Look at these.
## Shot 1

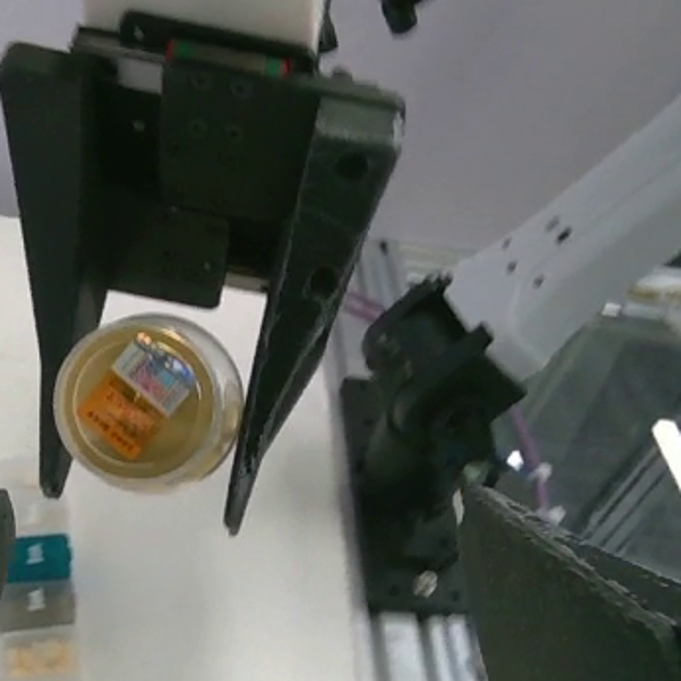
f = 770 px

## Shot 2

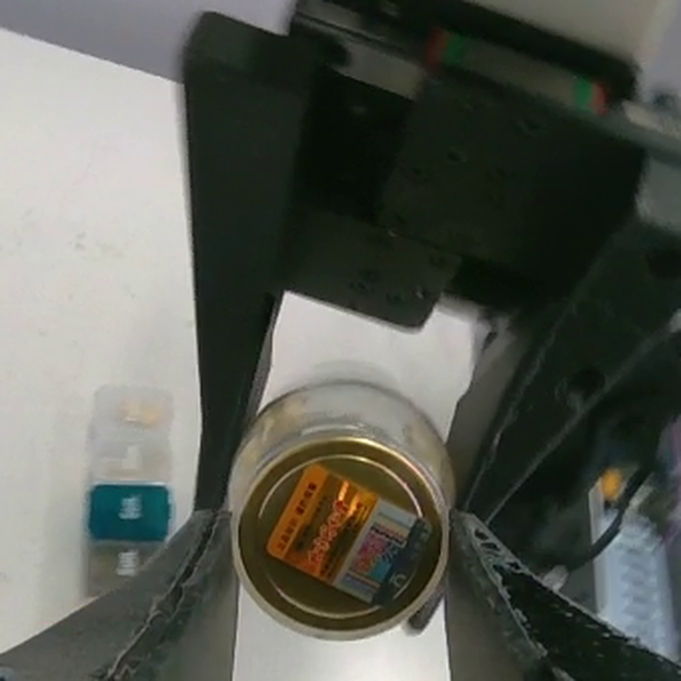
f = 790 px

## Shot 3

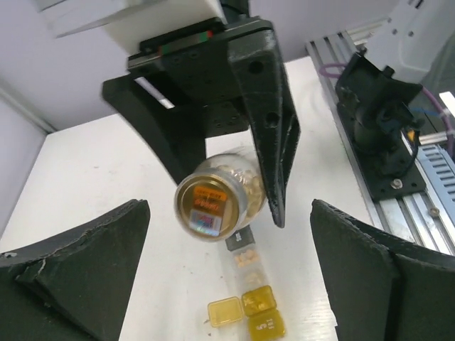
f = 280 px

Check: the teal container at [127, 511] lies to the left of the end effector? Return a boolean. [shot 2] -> True
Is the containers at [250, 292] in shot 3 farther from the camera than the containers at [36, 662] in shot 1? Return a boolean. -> False
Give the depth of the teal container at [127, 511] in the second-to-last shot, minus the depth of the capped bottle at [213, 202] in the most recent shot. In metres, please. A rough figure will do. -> 0.22 metres
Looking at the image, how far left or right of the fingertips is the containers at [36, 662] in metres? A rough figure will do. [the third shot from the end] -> Left 0.10 metres
